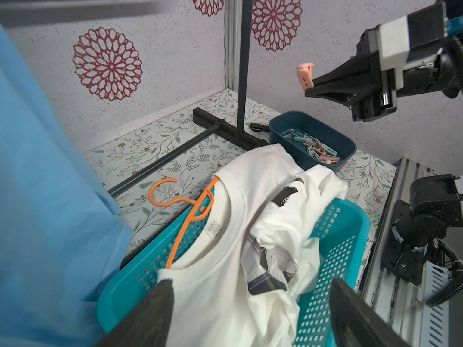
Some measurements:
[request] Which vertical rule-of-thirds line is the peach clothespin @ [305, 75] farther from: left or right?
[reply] Left.
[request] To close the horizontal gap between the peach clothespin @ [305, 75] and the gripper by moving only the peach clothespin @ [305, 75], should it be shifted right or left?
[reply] Left.
